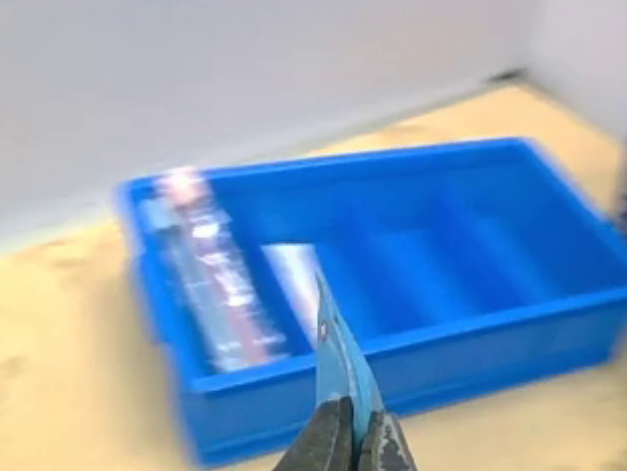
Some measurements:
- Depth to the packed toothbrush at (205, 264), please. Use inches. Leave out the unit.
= 21.4
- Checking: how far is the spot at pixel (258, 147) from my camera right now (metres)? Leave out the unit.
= 0.780
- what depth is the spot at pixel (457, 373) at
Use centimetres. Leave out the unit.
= 52.4
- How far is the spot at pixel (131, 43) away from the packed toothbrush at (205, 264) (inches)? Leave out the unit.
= 8.0
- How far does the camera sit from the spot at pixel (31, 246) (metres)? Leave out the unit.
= 0.632
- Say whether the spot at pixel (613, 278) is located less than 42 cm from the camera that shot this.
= No.
